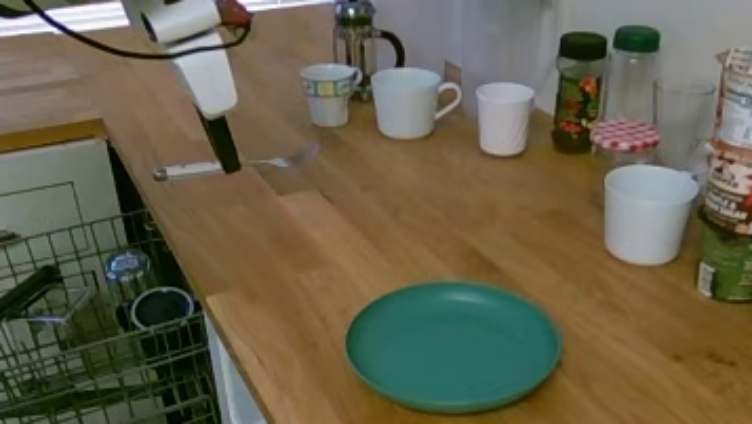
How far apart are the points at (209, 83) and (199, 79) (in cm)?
1.1
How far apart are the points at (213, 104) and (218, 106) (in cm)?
0.5
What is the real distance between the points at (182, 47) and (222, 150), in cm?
16.0
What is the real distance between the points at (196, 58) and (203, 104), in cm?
4.4
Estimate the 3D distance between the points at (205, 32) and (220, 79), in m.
0.045
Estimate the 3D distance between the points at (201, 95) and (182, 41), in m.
0.052
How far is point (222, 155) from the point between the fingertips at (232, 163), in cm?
2.5
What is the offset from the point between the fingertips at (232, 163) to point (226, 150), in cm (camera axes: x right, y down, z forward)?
-0.1, -1.0, -2.5
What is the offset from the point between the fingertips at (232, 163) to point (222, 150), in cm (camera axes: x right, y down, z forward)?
-0.5, -0.9, -2.7
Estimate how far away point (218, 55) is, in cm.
77.8
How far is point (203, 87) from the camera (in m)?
0.783
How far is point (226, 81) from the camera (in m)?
0.790
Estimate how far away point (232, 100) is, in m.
0.801
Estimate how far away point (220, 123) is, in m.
0.889
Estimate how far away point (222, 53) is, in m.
0.779
